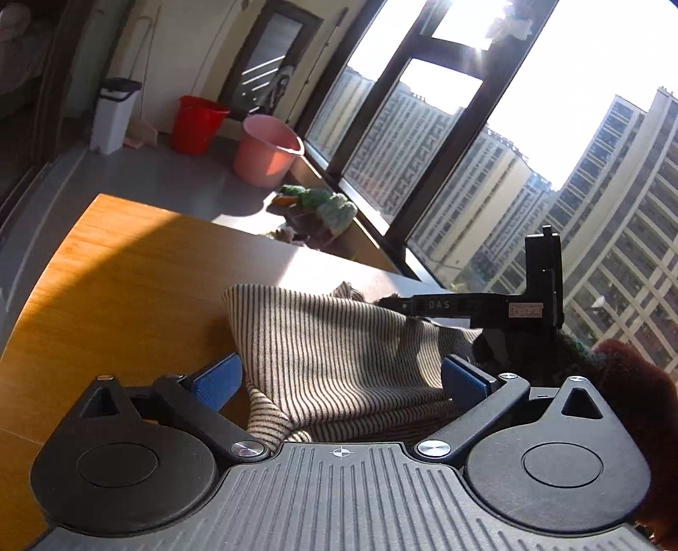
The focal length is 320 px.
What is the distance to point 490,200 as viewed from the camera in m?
1.132

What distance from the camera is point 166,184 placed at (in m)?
1.351

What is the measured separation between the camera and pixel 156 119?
1631mm

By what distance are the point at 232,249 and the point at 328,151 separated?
74.12 inches

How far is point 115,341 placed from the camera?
18.1cm

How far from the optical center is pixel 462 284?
1.217m

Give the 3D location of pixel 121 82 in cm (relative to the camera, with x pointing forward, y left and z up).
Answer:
(111.4, 113.4, 103.6)

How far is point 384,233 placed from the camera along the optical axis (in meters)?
1.438

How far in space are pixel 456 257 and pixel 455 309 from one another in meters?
1.051

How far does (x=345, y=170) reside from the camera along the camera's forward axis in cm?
185.2

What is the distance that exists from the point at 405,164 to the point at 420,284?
3.837ft

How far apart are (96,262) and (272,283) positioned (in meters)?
0.176

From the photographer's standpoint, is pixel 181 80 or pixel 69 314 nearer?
pixel 69 314

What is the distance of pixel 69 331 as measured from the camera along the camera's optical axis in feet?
0.530

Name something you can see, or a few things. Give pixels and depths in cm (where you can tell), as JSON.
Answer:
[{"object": "striped beige-and-dark garment", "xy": [331, 352]}, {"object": "wooden table", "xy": [127, 263], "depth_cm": 23.7}]

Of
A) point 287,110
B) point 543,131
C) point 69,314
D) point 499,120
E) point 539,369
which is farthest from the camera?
point 287,110

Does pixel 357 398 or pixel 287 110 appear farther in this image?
pixel 287 110

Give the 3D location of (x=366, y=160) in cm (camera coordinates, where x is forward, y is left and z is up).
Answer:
(172.6, -15.4, 69.1)
